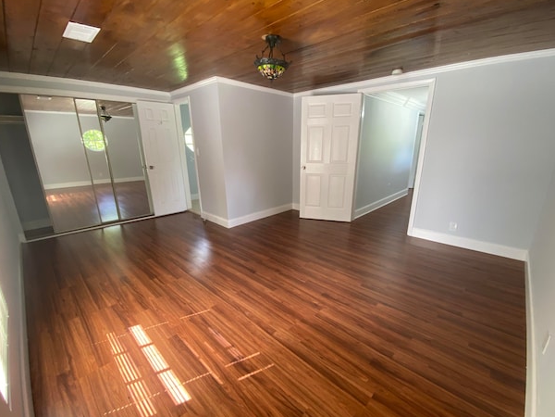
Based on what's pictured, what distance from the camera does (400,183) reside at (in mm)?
6185

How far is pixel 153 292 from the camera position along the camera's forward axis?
2.43 meters

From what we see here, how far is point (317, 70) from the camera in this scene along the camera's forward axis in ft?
11.0

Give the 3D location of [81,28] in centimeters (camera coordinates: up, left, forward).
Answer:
(152, 165, 211)

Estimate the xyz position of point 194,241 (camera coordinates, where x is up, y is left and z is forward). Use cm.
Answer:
(-51, 125, 369)

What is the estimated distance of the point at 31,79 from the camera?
3.53 meters

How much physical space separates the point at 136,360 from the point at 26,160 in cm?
424

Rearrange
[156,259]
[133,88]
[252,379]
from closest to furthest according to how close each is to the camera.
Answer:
[252,379], [156,259], [133,88]

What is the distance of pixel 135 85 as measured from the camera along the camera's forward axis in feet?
13.9

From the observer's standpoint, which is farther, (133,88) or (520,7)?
(133,88)

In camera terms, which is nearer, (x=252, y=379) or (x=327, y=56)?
(x=252, y=379)

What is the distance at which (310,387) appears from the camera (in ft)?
4.72

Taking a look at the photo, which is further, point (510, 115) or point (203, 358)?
point (510, 115)

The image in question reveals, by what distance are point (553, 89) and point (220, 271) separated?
13.6ft

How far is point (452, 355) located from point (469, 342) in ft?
0.77

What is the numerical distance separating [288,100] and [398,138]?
2718mm

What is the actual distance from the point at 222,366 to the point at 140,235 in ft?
9.91

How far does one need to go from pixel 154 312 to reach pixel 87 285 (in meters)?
1.00

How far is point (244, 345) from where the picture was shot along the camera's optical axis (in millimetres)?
1770

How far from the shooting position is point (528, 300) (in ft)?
7.04

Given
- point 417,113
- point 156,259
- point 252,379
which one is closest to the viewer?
point 252,379

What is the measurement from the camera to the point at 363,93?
3974 millimetres

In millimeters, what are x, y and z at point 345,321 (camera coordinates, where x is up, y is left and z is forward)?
(-945, -574, 1981)
